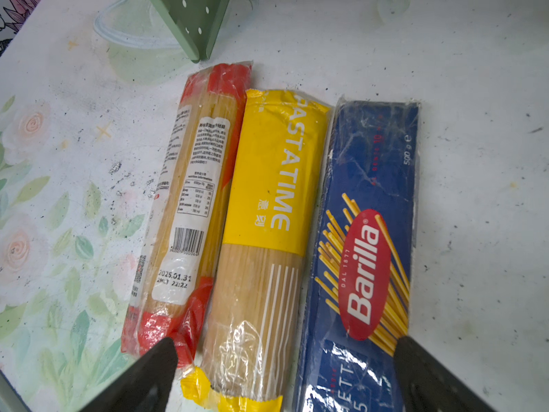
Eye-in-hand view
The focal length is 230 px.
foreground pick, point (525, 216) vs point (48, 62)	point (525, 216)
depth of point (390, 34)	24.7 cm
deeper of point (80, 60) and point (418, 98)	point (80, 60)
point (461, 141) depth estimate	19.9 cm
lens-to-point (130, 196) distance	28.0 cm
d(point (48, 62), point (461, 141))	57.9 cm
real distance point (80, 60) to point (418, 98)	46.9 cm
